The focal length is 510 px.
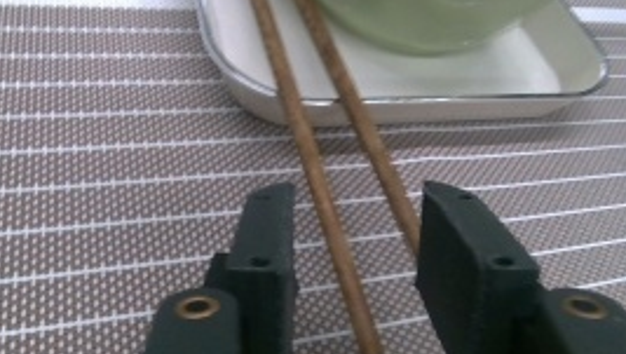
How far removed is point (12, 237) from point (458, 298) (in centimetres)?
10.5

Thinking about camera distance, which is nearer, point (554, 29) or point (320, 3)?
point (320, 3)

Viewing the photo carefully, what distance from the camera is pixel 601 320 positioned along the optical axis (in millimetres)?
67

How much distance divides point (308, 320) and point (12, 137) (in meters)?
0.095

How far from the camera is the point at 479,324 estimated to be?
0.251 feet

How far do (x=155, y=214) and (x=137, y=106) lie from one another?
0.039m

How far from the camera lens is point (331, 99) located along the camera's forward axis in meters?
0.152

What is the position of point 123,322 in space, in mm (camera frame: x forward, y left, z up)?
(116, 44, -34)

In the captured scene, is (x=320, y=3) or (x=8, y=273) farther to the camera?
(x=320, y=3)

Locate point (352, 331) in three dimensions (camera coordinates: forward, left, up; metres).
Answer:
(0.127, -0.010, -0.039)

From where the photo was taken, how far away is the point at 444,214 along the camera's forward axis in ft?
0.296

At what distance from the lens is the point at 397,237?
148 mm

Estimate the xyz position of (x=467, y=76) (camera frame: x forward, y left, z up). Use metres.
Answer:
(0.197, -0.059, 0.038)

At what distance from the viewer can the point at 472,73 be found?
199 millimetres

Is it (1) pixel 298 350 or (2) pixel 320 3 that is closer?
(1) pixel 298 350

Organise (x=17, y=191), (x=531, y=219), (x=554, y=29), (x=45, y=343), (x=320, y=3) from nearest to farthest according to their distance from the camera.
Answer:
(x=45, y=343) < (x=17, y=191) < (x=531, y=219) < (x=320, y=3) < (x=554, y=29)

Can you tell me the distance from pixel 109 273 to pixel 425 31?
0.126 m

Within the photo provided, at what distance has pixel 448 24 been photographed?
171 millimetres

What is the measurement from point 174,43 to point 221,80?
23 mm

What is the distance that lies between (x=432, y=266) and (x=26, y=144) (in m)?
0.113

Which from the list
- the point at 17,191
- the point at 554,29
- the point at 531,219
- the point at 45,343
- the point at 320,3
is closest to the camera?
the point at 45,343

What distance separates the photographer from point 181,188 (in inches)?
5.55

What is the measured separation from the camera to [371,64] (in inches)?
7.38
